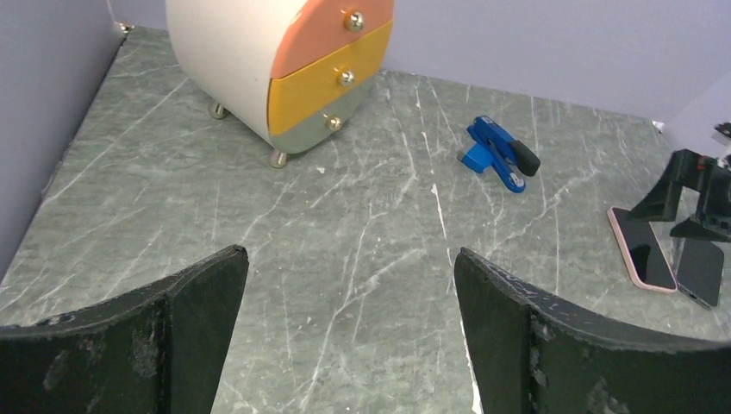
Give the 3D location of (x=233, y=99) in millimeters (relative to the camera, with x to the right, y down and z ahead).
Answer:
(-154, -129, 436)

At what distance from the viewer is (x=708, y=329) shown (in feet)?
1.841

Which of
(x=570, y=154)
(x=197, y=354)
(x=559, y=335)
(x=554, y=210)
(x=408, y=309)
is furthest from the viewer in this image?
(x=570, y=154)

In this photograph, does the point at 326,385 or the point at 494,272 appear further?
the point at 326,385

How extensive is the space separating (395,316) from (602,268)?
358 millimetres

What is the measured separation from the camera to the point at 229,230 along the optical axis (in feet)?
1.517

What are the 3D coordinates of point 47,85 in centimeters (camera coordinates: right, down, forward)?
(-38.8, -15.1, 45.1)

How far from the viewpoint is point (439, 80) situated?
74.8 cm

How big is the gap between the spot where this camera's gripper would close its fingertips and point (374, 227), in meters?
0.368

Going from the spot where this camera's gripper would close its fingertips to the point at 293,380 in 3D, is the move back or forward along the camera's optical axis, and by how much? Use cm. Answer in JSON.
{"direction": "forward", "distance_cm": 23.9}

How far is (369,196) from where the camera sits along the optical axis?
54.4cm

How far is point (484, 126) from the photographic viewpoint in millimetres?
645

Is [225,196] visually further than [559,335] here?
Yes

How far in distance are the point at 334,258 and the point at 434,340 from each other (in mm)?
158

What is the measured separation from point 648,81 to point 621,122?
0.304 ft

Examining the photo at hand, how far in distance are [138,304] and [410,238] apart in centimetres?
45.1

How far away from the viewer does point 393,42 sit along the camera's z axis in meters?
0.685

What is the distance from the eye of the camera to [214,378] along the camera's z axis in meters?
0.119

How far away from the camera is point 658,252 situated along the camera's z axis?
24.26 inches

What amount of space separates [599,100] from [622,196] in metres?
0.260

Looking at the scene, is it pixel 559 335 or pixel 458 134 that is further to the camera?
pixel 458 134

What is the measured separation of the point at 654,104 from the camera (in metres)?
0.845

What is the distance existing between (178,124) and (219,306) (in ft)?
1.615

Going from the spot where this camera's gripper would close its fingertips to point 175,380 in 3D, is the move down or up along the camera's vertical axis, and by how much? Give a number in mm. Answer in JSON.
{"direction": "down", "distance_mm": 26}

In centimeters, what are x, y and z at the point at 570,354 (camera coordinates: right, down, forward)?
(3.6, 2.6, 6.5)

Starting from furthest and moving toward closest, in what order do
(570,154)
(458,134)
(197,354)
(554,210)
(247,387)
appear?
(570,154) → (458,134) → (554,210) → (247,387) → (197,354)

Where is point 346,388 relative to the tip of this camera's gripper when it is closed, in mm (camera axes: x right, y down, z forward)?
(-14, 174, 247)
